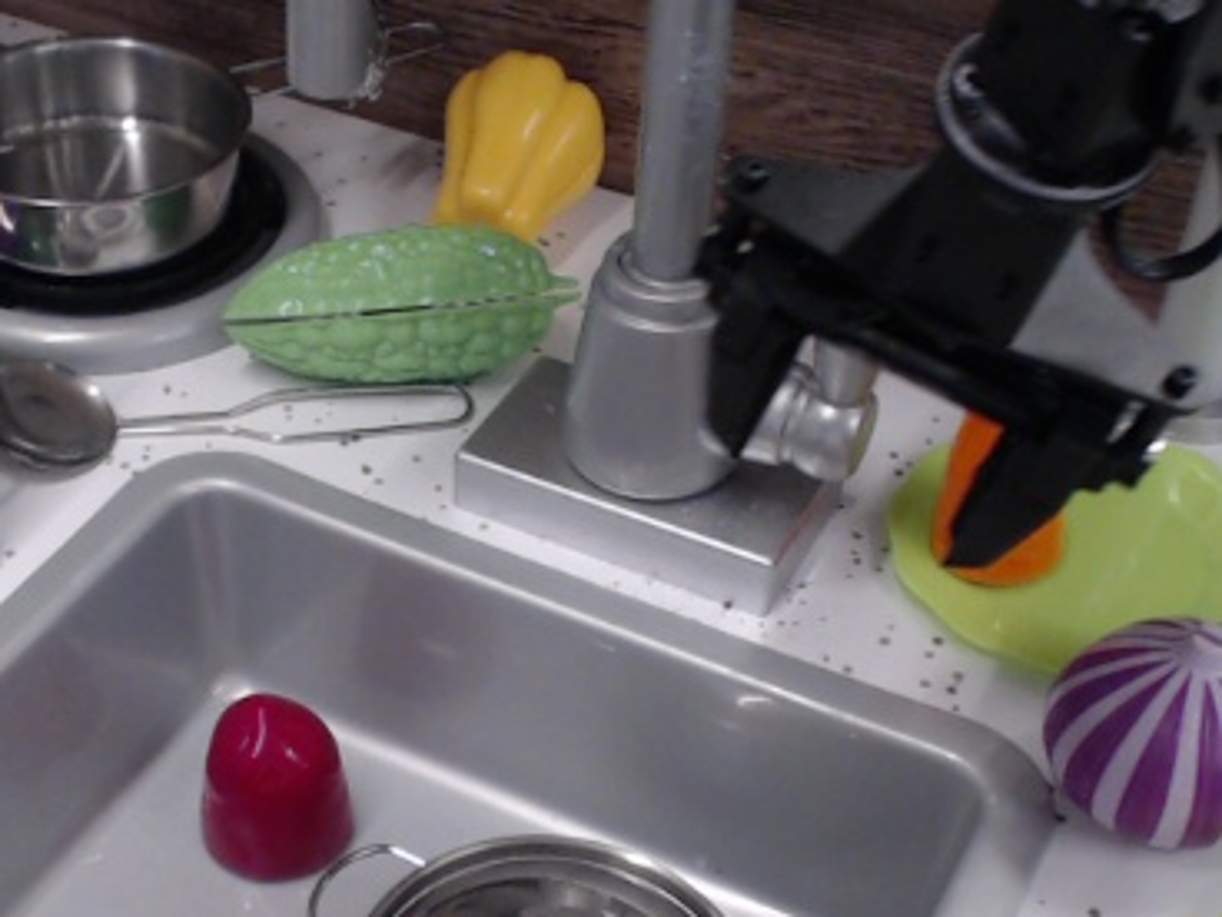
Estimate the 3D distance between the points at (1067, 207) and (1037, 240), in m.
0.010
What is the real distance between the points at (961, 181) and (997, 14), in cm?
3.1
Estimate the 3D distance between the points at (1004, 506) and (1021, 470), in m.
0.013
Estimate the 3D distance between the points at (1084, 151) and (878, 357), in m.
0.077
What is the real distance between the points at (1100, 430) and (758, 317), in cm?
7.1
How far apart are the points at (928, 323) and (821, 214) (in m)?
0.031
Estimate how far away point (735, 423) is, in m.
0.441
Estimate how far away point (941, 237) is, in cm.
37.7
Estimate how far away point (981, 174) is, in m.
0.351
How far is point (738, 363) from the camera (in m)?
0.425
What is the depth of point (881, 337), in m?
0.412
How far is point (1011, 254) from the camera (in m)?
0.372
